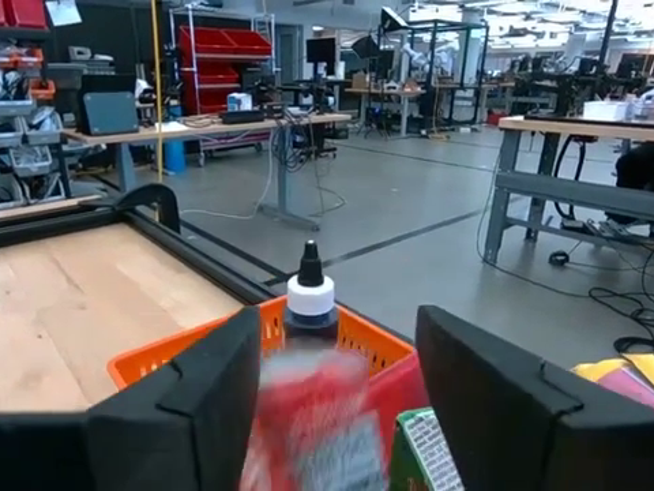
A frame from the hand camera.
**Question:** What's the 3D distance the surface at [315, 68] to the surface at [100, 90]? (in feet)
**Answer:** 11.2 ft

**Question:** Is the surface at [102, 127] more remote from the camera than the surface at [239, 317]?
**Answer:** Yes

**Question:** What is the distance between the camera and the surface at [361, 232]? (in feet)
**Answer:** 10.2 ft

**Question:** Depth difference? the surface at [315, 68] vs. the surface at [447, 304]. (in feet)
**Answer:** 9.1 ft

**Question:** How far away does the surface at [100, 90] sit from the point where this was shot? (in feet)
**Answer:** 6.4 ft

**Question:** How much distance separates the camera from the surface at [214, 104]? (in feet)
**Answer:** 16.2 ft

